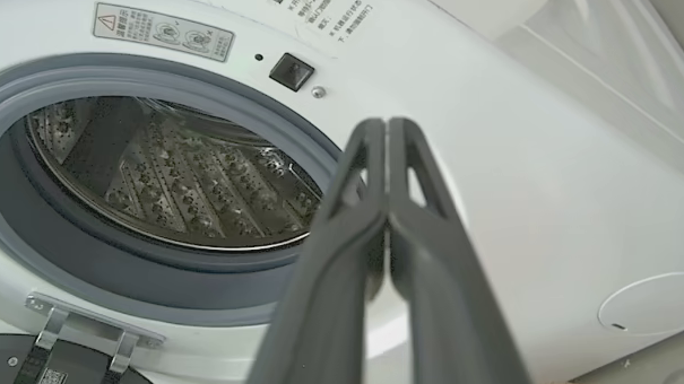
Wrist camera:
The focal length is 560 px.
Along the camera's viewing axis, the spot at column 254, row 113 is 37.9 cm out.
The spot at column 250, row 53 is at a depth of 34.3 cm.
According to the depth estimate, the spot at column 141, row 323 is 62.5 cm from the camera.
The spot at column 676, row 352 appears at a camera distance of 56.5 cm.
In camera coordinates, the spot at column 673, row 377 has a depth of 56.0 cm.
